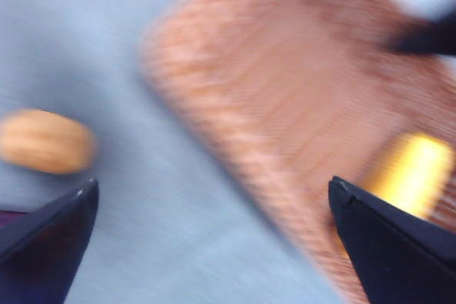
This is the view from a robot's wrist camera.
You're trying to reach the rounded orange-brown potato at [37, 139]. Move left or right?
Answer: left
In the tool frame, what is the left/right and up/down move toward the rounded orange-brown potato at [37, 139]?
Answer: left 17.2 cm / down 6.7 cm
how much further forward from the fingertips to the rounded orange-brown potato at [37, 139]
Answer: approximately 20.0 cm
